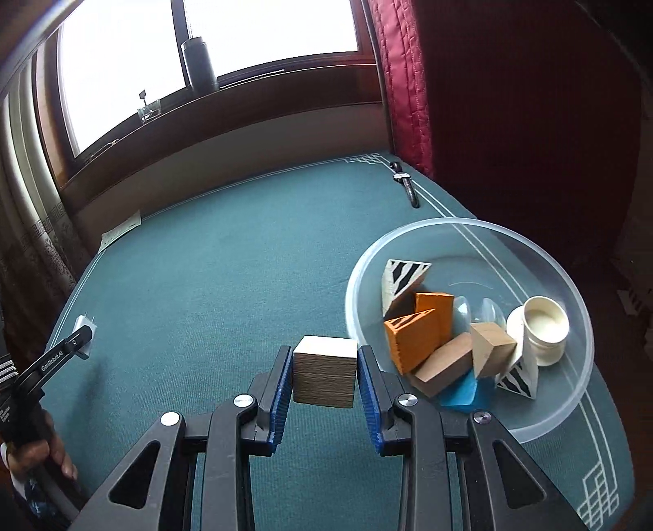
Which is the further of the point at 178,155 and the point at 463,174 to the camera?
the point at 178,155

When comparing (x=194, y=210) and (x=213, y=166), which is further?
(x=213, y=166)

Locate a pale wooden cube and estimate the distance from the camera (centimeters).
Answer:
[325,371], 10.9 centimeters

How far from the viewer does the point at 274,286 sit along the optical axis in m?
0.259

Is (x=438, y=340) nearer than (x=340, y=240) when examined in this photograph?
Yes

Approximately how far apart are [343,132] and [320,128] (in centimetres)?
5.8

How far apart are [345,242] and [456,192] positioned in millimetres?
281

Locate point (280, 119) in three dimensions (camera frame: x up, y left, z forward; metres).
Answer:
(0.399, 0.115, 0.497)

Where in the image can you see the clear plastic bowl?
(571, 388)

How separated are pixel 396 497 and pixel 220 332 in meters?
0.204

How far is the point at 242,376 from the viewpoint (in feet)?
0.620

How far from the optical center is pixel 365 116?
519 mm

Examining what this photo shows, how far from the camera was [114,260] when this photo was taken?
0.382m

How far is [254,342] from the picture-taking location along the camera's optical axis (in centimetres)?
21.2

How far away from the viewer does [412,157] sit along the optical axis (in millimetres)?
439

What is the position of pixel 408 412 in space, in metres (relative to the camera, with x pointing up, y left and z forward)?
(-0.041, -0.026, 0.071)

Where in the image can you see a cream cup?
[545,326]

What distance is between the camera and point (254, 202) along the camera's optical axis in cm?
41.8

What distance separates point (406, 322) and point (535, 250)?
180 millimetres

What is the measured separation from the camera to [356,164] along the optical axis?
48.3cm
